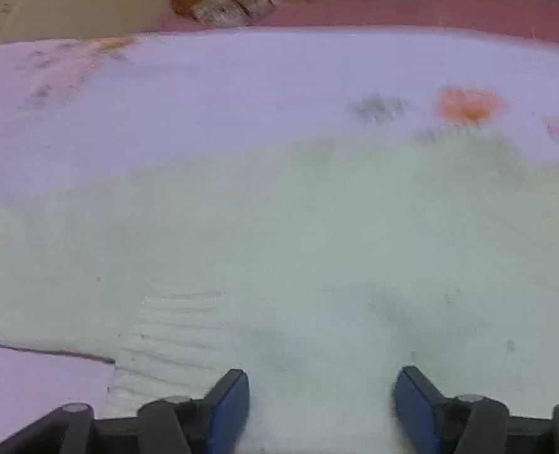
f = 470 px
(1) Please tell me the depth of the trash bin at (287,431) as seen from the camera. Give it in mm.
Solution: not in the image
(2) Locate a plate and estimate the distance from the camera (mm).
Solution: no plate visible
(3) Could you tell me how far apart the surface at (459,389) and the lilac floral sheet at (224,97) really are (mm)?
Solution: 294mm
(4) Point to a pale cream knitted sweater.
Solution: (398,247)
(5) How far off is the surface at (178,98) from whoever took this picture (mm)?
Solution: 380mm
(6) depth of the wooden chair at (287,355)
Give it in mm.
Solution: wooden chair not found
